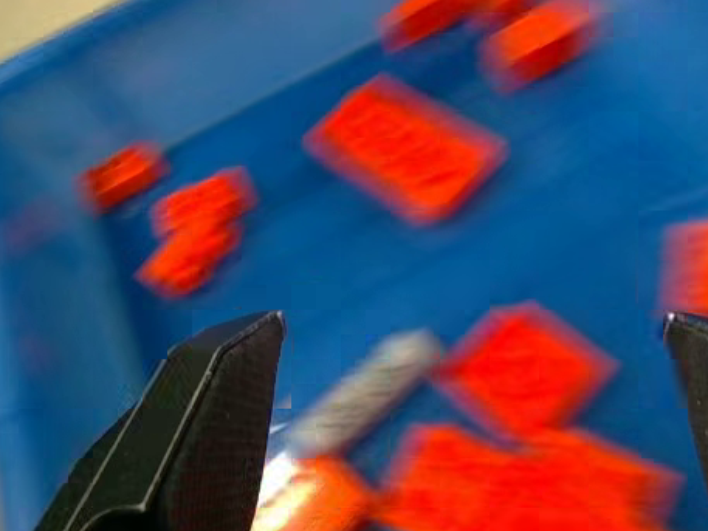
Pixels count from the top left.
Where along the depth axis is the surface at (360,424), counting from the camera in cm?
17.2 centimetres.

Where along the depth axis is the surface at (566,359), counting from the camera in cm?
16.5 centimetres.

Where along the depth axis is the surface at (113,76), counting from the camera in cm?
23.7 centimetres.

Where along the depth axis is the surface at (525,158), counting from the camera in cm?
21.2 centimetres.

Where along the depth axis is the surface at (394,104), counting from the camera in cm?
23.4 centimetres.

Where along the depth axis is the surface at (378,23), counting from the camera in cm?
25.6 centimetres.

